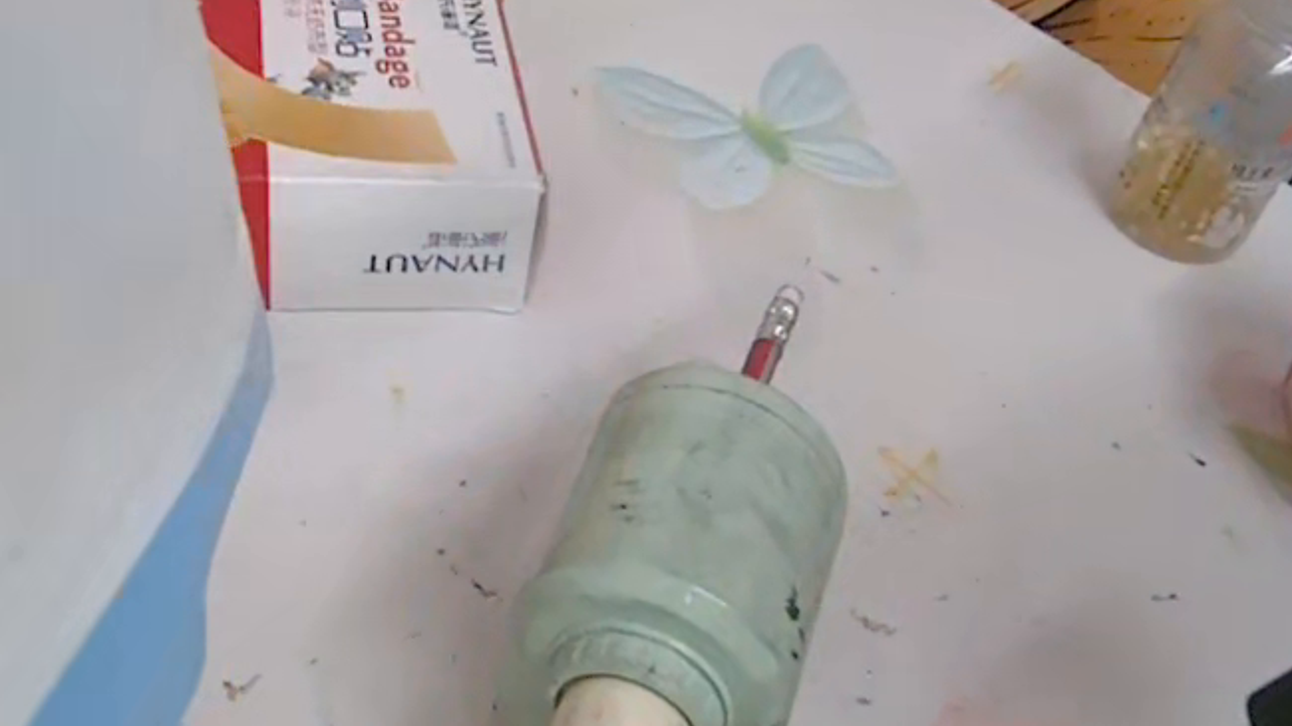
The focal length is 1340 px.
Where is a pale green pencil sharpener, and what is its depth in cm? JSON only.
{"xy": [664, 613], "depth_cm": 23.5}
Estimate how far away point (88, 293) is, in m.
0.16
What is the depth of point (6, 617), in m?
0.15
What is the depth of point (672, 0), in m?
0.54
